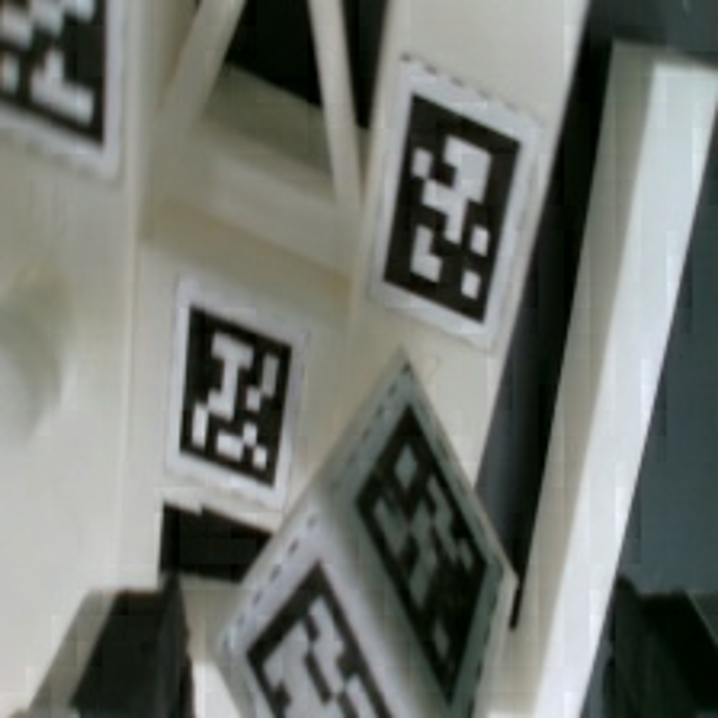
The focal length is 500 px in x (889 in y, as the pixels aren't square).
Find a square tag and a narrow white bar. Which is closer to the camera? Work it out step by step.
Square tag: at (238, 373), depth ~ 11.4 cm
Narrow white bar: at (658, 116), depth ~ 15.7 cm
Compare the depths: 11.4 < 15.7
Closer: square tag
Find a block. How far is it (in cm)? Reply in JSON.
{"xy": [386, 588], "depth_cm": 7.9}
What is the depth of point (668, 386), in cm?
21.4
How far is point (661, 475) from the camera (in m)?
0.225
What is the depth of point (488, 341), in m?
0.111
